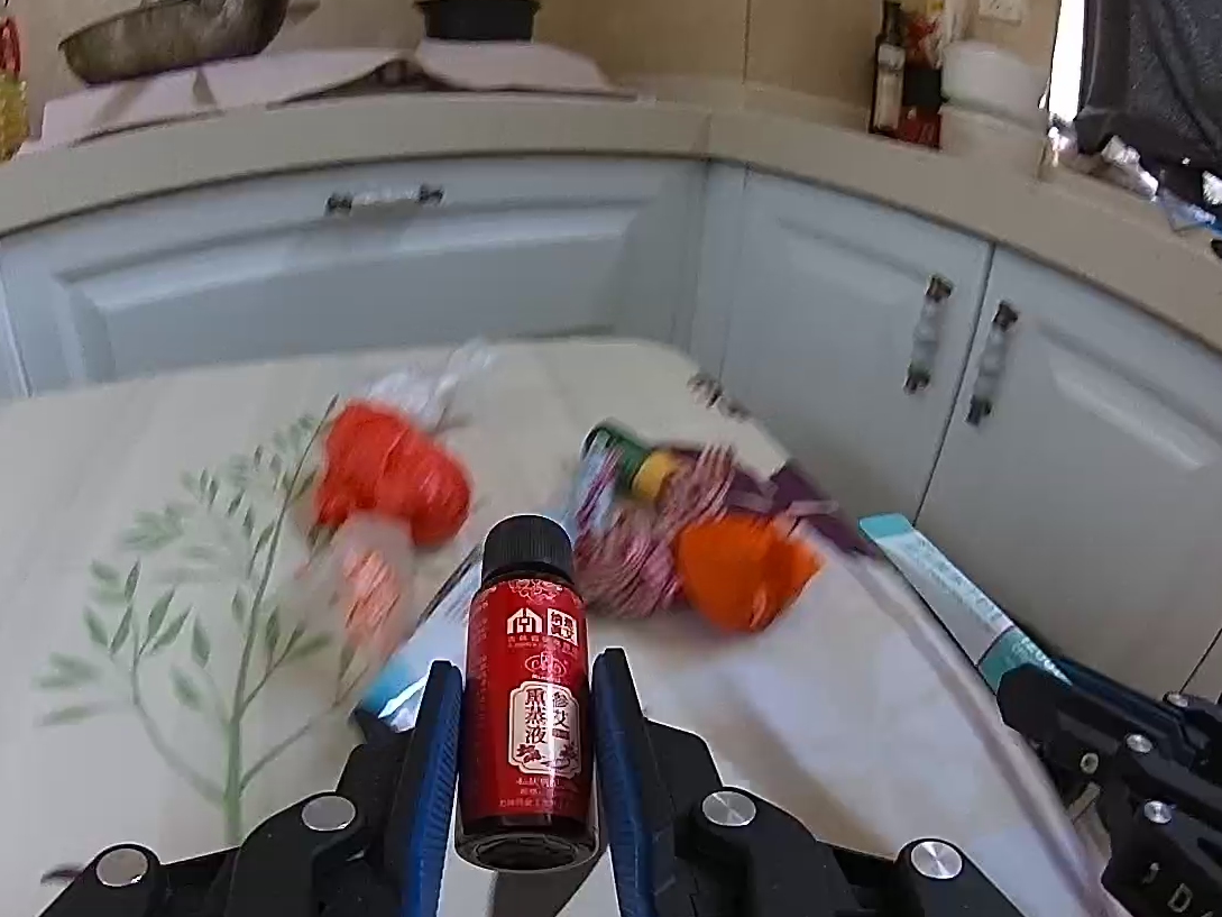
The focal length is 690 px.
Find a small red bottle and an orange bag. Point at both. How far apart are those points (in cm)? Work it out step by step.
Small red bottle: at (525, 736), depth ≈ 10.1 cm
Orange bag: at (382, 468), depth ≈ 26.5 cm
Offset in the image plane ≈ 7.6 cm
Depth offset = 26.5 - 10.1 = 16.4 cm
Distance = √(offset in the image plane² + depth offset²) = √(7.6² + 16.4²) = 18.1 cm
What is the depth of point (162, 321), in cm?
58.1
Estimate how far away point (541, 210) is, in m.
0.703
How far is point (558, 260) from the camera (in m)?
0.746
